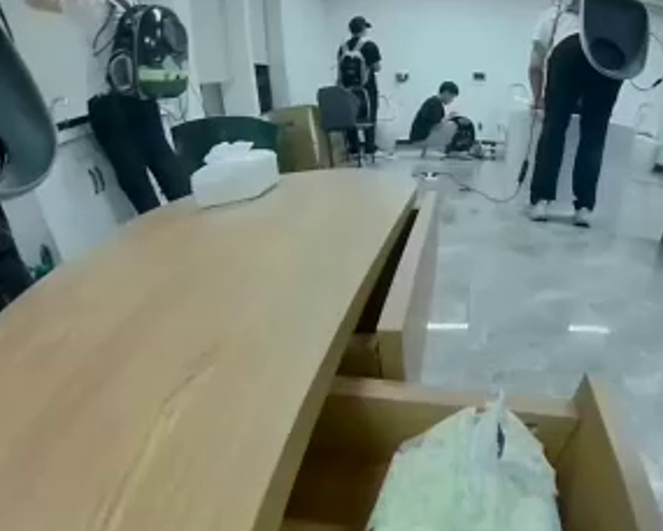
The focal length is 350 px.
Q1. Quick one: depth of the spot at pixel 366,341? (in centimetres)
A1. Around 21.1 centimetres

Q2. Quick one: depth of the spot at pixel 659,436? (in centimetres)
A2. Around 43.4 centimetres

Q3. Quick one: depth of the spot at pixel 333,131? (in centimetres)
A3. Around 375.9 centimetres

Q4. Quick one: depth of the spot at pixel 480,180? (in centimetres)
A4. Around 277.4 centimetres

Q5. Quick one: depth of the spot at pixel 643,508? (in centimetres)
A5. Around 7.8 centimetres

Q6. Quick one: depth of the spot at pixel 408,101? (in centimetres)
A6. Around 497.4 centimetres

